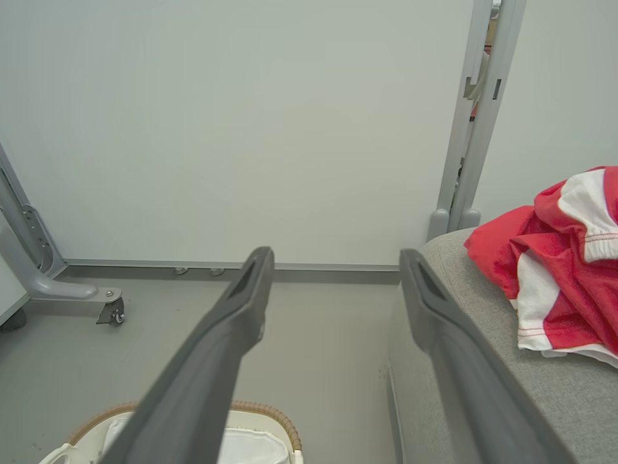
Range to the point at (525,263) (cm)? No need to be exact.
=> 25 centimetres.
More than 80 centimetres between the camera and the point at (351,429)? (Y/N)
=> N.
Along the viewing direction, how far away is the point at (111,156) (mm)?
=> 732 millimetres.
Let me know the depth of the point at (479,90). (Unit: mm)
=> 591 millimetres.
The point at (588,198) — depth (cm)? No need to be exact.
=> 23 centimetres.
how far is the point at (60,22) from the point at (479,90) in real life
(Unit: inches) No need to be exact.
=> 31 inches.
